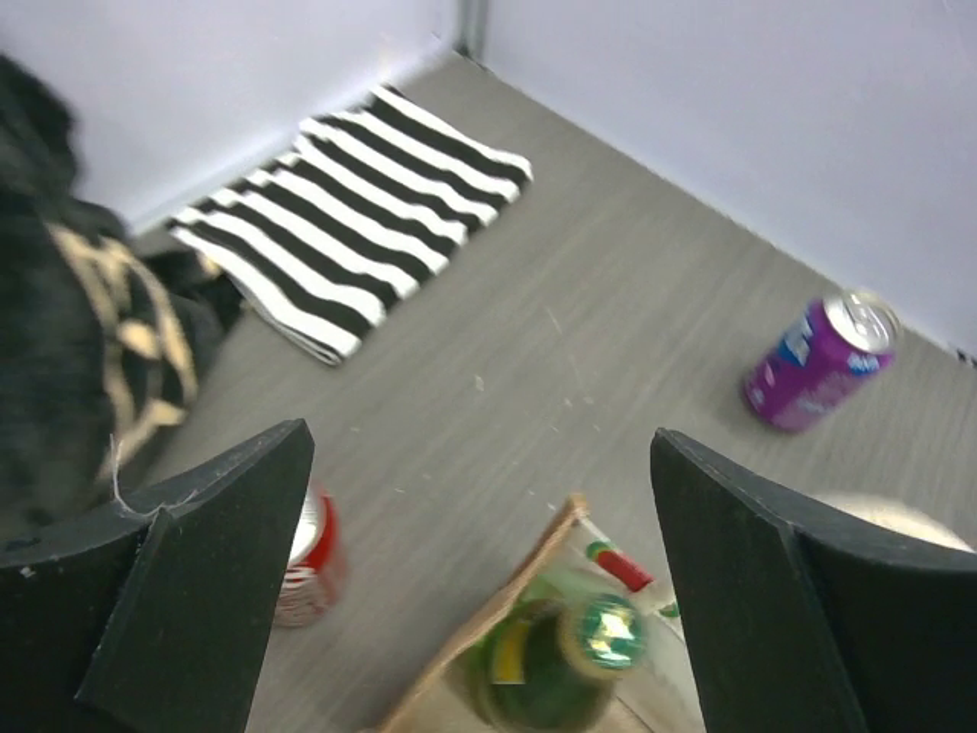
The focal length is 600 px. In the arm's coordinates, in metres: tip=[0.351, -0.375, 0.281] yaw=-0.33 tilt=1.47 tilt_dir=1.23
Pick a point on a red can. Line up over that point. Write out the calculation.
Red can: pixel (313, 581)
Going straight down, the gripper lands at: (436, 634)
Error right in the picture ~ -0.065 m
Error up in the picture ~ 0.007 m
Picture right, in the arm's axes = (cos(yaw), sin(yaw)) = (cos(-0.33), sin(-0.33)) = (0.946, -0.324)
Picture up, in the arm's axes = (-sin(yaw), cos(yaw)) = (0.324, 0.946)
Move = error right * picture right + error up * picture up = -0.065 * (0.946, -0.324) + 0.007 * (0.324, 0.946) = (-0.059, 0.028) m
Goal = tip + move = (0.351, -0.375) + (-0.059, 0.028) = (0.292, -0.347) m
Distance to move = sqrt((-0.059)**2 + 0.028**2) = 0.065 m
Lined up before moving (within 0.02 m)? 0.065 >= 0.02, so no
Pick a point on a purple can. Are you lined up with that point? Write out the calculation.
Purple can: pixel (843, 342)
Going straight down, the gripper lands at: (436, 634)
Error right in the picture ~ 0.255 m
Error up in the picture ~ 0.165 m
Picture right, in the arm's axes = (cos(yaw), sin(yaw)) = (cos(-0.33), sin(-0.33)) = (0.946, -0.324)
Picture up, in the arm's axes = (-sin(yaw), cos(yaw)) = (0.324, 0.946)
Move = error right * picture right + error up * picture up = 0.255 * (0.946, -0.324) + 0.165 * (0.324, 0.946) = (0.295, 0.073) m
Goal = tip + move = (0.351, -0.375) + (0.295, 0.073) = (0.646, -0.302) m
Distance to move = sqrt(0.295**2 + 0.073**2) = 0.304 m
Lined up (within 0.02 m)? 0.304 >= 0.02, so no
